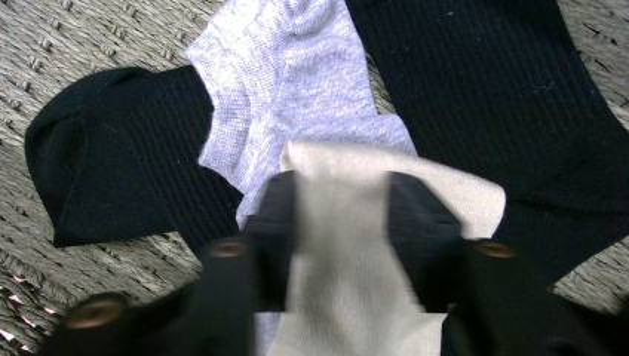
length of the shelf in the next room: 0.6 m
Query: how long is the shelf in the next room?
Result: 0.6 m
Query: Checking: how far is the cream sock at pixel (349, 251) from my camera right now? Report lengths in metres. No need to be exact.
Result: 0.09
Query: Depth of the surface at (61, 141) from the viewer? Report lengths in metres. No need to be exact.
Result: 0.14
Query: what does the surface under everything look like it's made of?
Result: it looks like a woven, wicker-like material.
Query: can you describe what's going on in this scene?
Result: a few socks are piled loosely on a woven surface, in black, light grey and cream. the dark fingers of a gripper come in from the bottom, blurry and close to the camera, over the cream one.
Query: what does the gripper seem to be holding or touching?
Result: maybe the cream sock, hard to tell
